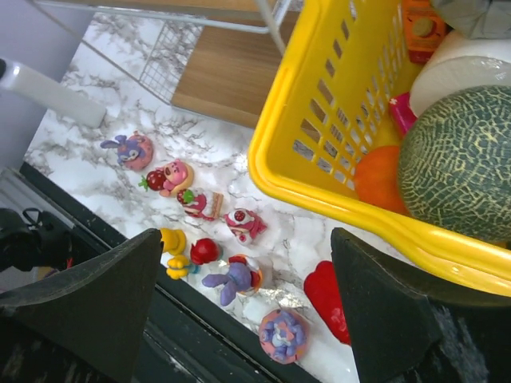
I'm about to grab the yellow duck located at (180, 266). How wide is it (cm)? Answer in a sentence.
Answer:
I'd estimate 3.4 cm.
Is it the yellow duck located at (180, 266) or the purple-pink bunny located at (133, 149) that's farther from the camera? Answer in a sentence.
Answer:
The purple-pink bunny is the more distant one.
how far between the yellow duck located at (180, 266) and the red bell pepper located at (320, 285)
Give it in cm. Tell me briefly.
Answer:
Around 18.8 cm, point to point.
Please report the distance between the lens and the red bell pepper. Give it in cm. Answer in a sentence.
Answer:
The depth is 34.1 cm.
